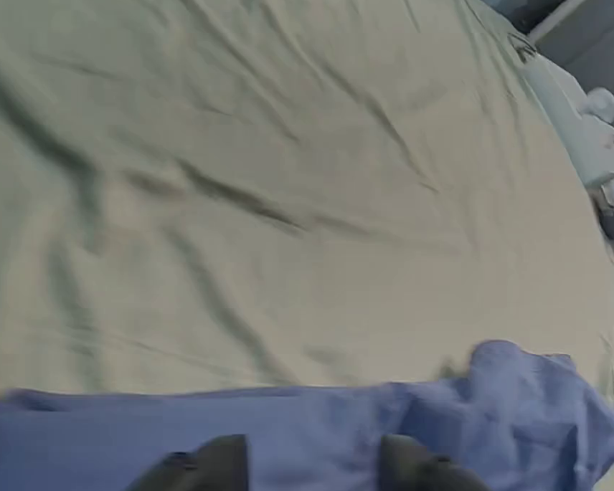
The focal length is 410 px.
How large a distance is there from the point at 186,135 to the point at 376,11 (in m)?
0.39

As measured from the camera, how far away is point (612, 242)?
0.61 metres

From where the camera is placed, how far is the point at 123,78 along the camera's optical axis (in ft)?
0.79

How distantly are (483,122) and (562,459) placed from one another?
0.43 meters

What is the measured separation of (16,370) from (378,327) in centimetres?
21.0

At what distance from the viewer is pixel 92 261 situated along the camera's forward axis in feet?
0.61

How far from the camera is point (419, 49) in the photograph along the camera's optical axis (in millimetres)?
507

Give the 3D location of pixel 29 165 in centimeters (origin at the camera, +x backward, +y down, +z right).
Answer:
(-18.7, -4.4, -15.1)

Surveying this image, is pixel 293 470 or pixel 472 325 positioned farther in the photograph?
pixel 472 325

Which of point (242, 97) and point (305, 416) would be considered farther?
point (242, 97)

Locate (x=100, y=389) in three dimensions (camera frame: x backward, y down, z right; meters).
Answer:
(-0.163, 0.064, -0.095)

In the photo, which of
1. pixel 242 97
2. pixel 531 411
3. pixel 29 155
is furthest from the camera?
pixel 242 97

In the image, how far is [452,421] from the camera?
19.9 centimetres

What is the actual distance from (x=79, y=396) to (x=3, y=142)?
0.14 metres

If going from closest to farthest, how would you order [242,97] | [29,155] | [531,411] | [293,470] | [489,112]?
[293,470] → [29,155] → [531,411] → [242,97] → [489,112]

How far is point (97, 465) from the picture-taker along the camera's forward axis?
126 mm

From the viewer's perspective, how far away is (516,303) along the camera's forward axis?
0.36m

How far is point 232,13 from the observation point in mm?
332

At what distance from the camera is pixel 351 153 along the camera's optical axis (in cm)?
32.5

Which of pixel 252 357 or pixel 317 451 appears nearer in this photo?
pixel 317 451

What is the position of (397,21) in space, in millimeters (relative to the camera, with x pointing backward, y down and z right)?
(-518, -321, 126)

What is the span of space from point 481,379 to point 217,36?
32.5 cm

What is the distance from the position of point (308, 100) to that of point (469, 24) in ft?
1.98
